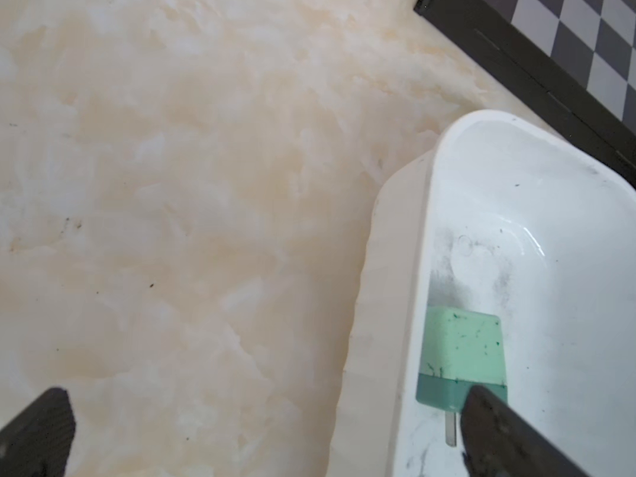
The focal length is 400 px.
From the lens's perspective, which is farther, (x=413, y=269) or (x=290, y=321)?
(x=290, y=321)

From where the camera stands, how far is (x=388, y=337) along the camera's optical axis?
17.3 centimetres

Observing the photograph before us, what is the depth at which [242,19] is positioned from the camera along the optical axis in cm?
21.5

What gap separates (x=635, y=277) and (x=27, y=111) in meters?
0.32

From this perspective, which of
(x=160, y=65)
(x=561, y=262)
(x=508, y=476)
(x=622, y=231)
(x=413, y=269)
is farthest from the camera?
(x=561, y=262)

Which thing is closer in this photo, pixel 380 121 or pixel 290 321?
pixel 290 321

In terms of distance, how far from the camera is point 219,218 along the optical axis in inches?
7.66

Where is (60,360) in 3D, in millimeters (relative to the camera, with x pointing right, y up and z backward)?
(-106, -47, -158)

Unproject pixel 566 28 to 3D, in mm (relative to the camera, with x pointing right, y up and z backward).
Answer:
(172, 139, -286)

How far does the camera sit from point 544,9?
27.8cm

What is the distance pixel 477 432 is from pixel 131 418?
136 mm

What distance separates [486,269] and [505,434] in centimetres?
19.1

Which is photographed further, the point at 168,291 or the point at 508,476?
the point at 168,291

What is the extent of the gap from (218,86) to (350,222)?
102mm

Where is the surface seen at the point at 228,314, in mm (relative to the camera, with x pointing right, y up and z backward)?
(-44, -33, -192)

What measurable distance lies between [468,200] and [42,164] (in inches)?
9.61

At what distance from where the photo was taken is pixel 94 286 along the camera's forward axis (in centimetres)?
16.6

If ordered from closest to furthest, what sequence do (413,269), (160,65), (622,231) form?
(413,269), (160,65), (622,231)

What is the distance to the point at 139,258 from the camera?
0.577 ft

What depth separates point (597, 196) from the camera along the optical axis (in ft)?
0.79

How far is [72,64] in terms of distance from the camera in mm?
171

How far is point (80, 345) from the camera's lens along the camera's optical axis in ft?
0.53

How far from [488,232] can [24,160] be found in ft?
0.88
